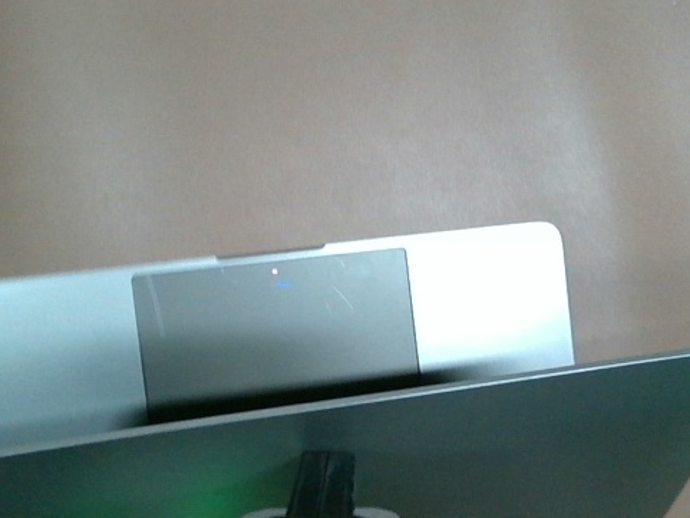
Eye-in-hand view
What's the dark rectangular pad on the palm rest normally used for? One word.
Pointing
What's the distance from my viewpoint to the spot at pixel (324, 478) (inches)? Answer in JSON.
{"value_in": 5.6}
Any idea how far the trackpad at (273, 327) is from the spot at pixel (307, 280) (inches)? Answer in JSON.
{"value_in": 1.1}
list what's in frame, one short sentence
A laptop with its trackpad showing, a brown surface under it, and part of the gripper at the bottom edge.
which one is more distant the lid at (518, 445) or the trackpad at (273, 327)
Answer in JSON.
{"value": "trackpad"}
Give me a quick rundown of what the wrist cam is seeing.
The camera is looking down at a partly open silver-grey laptop on a plain brown surface. The dark back of the screen fills the bottom of the view, with the trackpad and palm rest showing past its edge. A dark gripper part pokes in at the bottom.
Find the distance between the spot at pixel (60, 180) and the lid at (518, 445). In inches, please. Answer in JSON.
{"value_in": 9.4}
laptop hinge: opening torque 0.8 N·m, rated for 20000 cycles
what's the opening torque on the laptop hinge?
0.8 N·m
